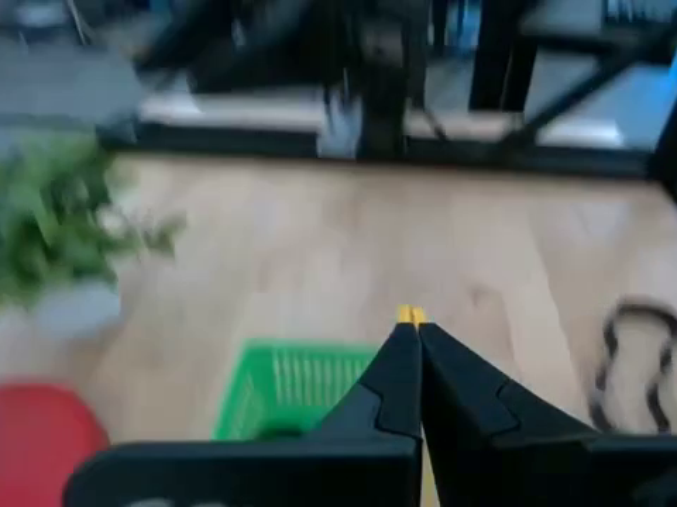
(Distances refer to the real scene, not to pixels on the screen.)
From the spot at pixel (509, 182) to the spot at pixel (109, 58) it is 380.2 cm.
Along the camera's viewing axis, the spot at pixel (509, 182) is 56.0 cm out.
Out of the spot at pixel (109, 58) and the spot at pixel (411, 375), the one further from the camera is the spot at pixel (109, 58).
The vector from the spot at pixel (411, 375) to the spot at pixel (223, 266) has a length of 39.4 cm.
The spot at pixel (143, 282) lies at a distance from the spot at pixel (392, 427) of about 42.2 cm.
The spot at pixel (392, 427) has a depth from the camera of 6.0 cm.
